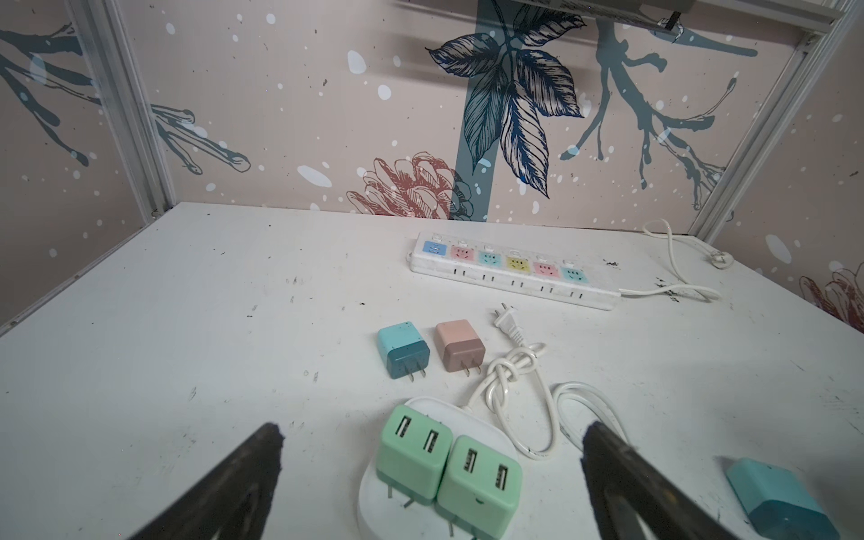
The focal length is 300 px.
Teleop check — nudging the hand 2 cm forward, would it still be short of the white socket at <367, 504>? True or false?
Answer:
true
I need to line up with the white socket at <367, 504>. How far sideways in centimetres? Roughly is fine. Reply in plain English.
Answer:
Something like 4 cm to the left.
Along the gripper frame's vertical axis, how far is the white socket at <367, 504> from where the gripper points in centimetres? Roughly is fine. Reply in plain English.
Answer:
Moving 12 cm down aligns it.
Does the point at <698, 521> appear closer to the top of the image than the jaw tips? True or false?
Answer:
False.
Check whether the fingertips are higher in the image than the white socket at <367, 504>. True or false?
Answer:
True.
